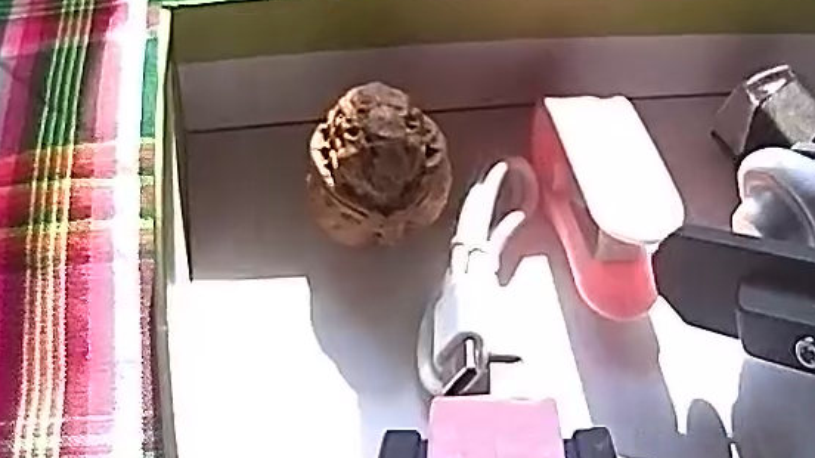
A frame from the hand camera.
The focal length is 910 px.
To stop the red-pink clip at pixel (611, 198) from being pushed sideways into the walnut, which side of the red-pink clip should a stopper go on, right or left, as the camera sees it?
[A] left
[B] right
[A]
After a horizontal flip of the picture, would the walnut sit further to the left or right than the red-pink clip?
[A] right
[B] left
[A]
